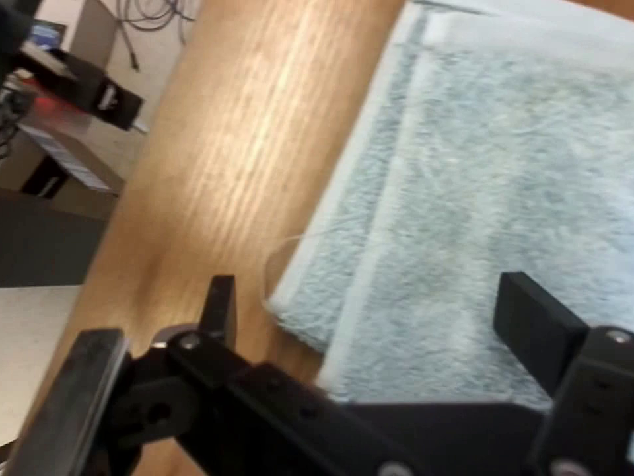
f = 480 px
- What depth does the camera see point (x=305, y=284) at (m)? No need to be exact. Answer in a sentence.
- Point (x=305, y=284) sits 0.20 meters from the camera.
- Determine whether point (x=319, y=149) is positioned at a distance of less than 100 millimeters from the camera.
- No
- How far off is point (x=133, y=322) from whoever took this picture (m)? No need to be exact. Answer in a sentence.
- From the lens, point (x=133, y=322) is about 0.21 meters away.
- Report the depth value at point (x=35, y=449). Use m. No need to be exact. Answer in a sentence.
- In camera coordinates, point (x=35, y=449) has a depth of 0.08 meters.
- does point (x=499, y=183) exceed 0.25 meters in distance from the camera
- No
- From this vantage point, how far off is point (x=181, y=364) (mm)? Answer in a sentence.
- The estimated depth of point (x=181, y=364) from the camera is 104 millimeters.
